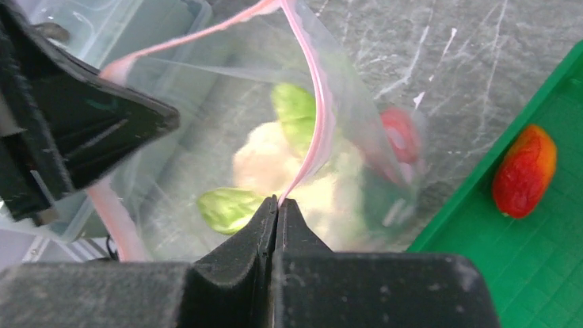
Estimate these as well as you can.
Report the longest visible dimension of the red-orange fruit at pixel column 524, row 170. Approx. 10.8 cm
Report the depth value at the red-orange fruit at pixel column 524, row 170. Approx. 39.2 cm
